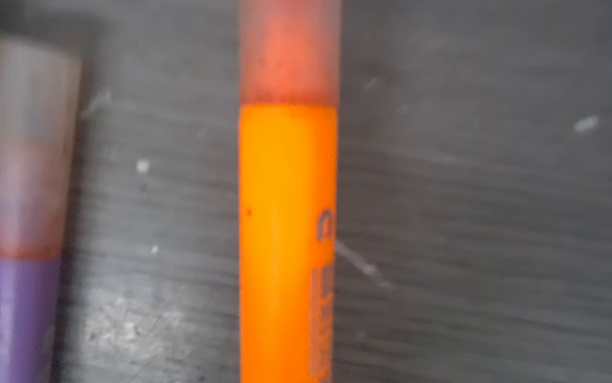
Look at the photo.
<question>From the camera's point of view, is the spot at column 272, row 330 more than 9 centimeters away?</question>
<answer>no</answer>
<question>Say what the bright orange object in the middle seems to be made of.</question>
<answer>Plastic</answer>
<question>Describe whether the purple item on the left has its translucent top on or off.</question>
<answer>The translucent top is on.</answer>
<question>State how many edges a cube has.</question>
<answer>A cube has twelve edges.</answer>
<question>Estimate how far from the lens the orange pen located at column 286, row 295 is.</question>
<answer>approximately 7.2 centimeters</answer>
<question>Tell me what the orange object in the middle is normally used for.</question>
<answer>It looks like a marker or highlighter, which is normally used for writing or marking text.</answer>
